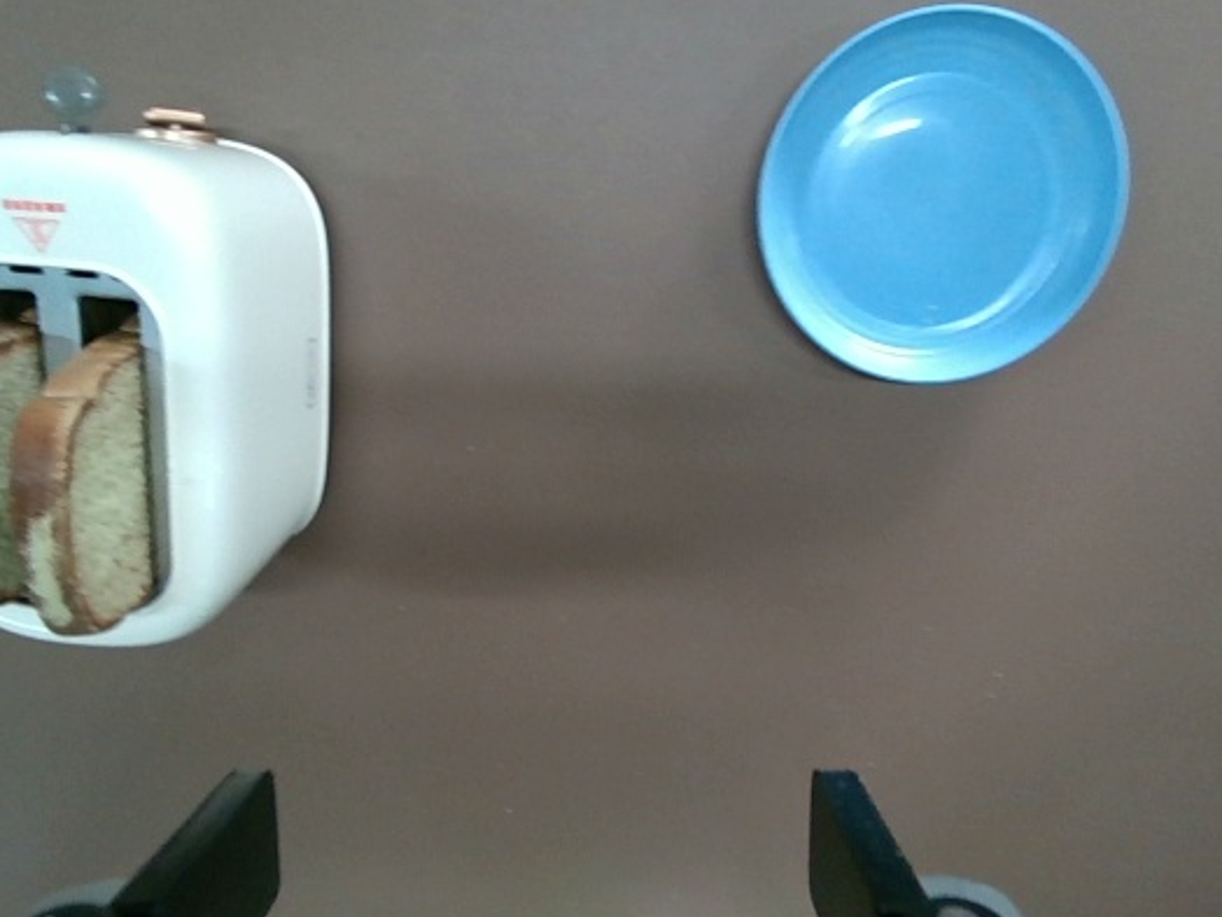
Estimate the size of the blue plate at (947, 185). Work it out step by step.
Actual size: about 19.9 cm
Edge pixels: (943, 5), (943, 381)
Size in the image = 381 - 5 = 376 px
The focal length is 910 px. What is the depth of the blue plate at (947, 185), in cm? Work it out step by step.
Distance = focal length * actual size / size in the image = 910 * 19.9 / 376 = 48.2 cm
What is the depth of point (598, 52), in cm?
49.0
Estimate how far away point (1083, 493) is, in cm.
56.2
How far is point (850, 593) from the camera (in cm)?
58.0
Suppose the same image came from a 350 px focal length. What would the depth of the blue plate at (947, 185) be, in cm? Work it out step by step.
Distance = focal length * actual size / size in the image = 350 * 19.9 / 376 = 18.5 cm
